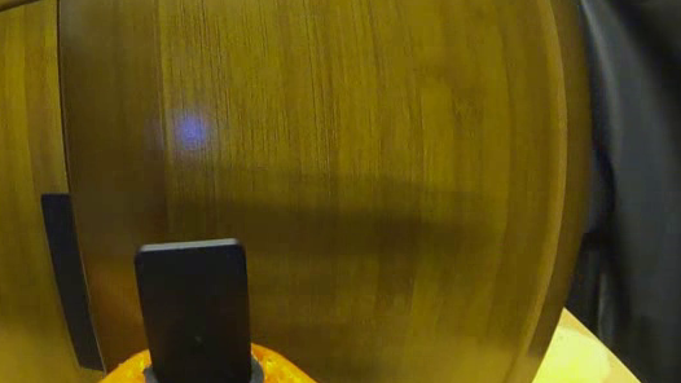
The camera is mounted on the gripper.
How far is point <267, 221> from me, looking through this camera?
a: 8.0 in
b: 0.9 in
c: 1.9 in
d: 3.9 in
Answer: a: 8.0 in
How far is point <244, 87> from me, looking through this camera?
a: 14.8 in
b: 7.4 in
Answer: b: 7.4 in
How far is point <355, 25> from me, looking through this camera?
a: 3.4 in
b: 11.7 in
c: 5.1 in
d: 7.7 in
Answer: d: 7.7 in
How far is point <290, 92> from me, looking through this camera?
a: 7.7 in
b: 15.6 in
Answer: a: 7.7 in
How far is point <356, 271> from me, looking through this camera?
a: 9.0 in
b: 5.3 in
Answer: a: 9.0 in
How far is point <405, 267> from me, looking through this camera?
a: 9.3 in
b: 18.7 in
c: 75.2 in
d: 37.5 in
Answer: a: 9.3 in
